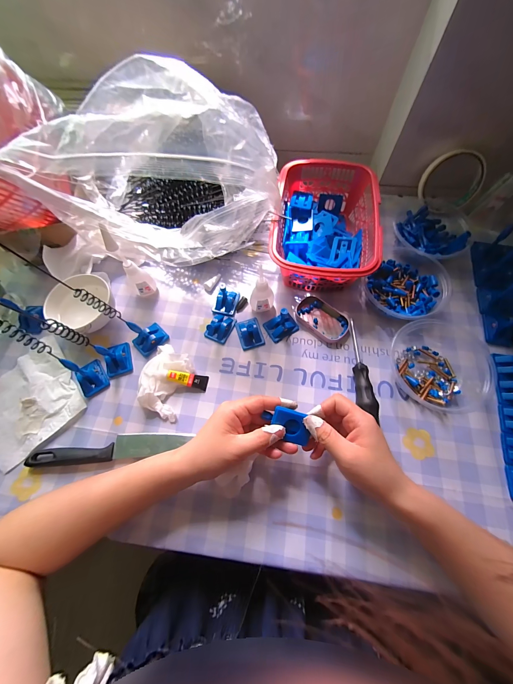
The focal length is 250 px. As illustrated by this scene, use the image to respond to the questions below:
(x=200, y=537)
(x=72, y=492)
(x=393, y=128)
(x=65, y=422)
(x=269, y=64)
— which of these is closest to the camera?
(x=72, y=492)

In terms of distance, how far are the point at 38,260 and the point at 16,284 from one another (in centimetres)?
8.1

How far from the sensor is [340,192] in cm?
43.1

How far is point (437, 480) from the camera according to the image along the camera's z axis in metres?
0.289

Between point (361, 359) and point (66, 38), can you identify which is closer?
point (361, 359)

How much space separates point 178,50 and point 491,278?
0.710 m

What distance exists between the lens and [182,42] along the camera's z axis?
0.493m

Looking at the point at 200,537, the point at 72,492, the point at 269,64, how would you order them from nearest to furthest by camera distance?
the point at 72,492, the point at 200,537, the point at 269,64

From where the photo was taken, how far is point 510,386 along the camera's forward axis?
318 millimetres

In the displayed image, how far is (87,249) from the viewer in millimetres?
390

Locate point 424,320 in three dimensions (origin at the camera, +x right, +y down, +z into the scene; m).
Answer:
(0.225, -0.029, 0.335)

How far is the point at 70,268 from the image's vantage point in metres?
0.397

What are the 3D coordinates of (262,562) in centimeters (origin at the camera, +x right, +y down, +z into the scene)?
(0.7, 23.5, 26.7)

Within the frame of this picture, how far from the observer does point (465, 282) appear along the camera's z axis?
39.2 cm

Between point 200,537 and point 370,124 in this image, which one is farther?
point 370,124

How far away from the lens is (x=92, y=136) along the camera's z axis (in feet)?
1.018

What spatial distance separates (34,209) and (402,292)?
0.545 m

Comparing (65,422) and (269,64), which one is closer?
(65,422)

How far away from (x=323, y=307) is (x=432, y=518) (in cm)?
27.0

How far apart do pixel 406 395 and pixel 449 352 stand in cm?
9.3

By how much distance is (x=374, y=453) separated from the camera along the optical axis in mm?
235

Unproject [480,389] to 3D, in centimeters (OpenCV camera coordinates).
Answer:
(29.1, 6.1, 32.4)

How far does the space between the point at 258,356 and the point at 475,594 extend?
1.050 feet
